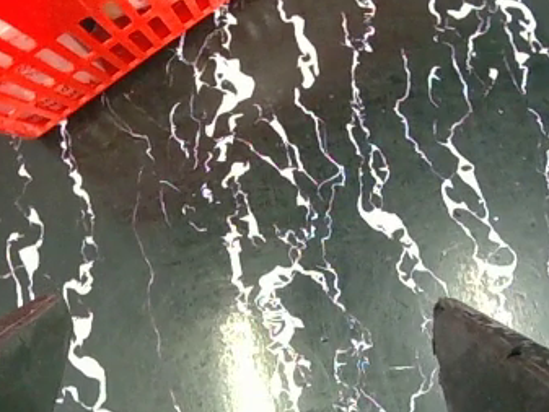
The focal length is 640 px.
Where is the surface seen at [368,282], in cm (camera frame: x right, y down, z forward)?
(6.1, 5.0, 41.5)

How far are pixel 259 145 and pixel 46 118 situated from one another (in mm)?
146

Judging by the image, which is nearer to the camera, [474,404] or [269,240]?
[474,404]

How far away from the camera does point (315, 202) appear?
426 millimetres

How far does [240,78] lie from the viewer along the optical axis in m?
0.443

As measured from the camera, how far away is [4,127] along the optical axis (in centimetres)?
39.3

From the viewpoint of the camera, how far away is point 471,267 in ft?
1.346

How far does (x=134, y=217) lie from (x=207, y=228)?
52mm

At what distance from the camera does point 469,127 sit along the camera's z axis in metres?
0.422

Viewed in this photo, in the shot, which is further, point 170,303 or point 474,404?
point 170,303

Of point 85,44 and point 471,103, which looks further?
point 471,103

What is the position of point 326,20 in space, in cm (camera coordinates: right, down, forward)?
(3.6, -12.8, 44.2)

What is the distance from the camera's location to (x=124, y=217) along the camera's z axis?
1.437 ft

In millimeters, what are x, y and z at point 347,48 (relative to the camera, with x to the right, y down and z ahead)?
(50, -108, 438)

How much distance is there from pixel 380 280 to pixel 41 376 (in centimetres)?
31.0

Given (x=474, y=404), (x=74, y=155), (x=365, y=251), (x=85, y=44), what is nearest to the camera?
(x=474, y=404)

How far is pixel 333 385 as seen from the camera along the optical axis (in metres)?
0.409

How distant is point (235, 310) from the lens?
1.384 ft

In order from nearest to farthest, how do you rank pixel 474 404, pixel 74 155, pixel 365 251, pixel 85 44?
pixel 474 404 → pixel 85 44 → pixel 365 251 → pixel 74 155

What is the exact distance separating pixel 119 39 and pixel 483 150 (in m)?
0.241

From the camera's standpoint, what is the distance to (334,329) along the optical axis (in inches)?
16.29

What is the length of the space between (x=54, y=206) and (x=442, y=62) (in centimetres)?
28.4

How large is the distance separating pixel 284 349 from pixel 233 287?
2.07 inches
